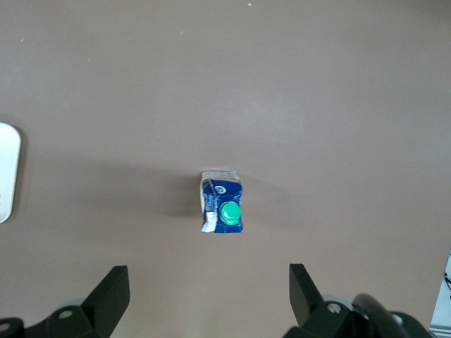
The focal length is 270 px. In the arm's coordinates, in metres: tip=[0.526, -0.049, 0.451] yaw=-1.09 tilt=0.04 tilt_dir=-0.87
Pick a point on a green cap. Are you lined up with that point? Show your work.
Green cap: pixel (230, 210)
Spot straight below the gripper: (211, 189)
Error right in the picture ≈ 0.030 m
Error up in the picture ≈ -0.031 m
Picture right, in the arm's axes = (cos(yaw), sin(yaw)) = (cos(-1.09), sin(-1.09)) = (0.462, -0.887)
Picture up, in the arm's axes = (-sin(yaw), cos(yaw)) = (0.887, 0.462)
Move = error right * picture right + error up * picture up = 0.030 * (0.462, -0.887) + (-0.031) * (0.887, 0.462) = (-0.014, -0.041) m
New position = tip + move = (0.526, -0.049) + (-0.014, -0.041) = (0.512, -0.090) m
Length of the move = sqrt((-0.014)^2 + (-0.041)^2) = 0.043 m
Lined up (within 0.02 m)? 0.043 >= 0.02, so no
